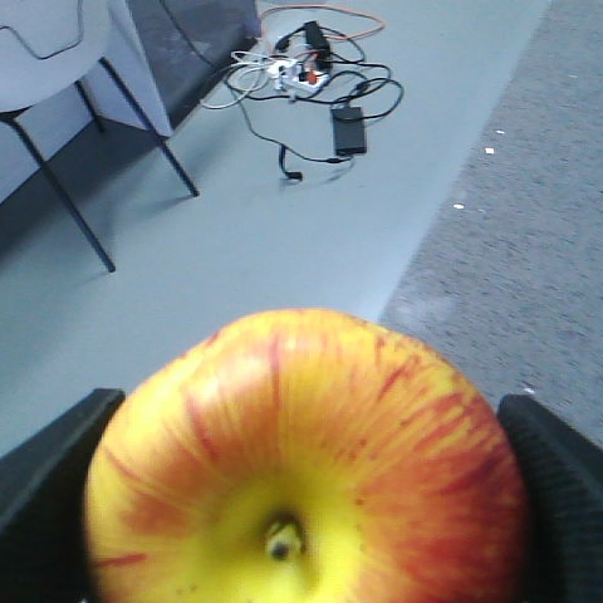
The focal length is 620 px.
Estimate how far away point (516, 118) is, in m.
0.671
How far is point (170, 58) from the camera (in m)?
2.016
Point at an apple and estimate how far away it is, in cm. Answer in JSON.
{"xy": [309, 459], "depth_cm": 9.0}
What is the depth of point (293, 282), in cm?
164.4
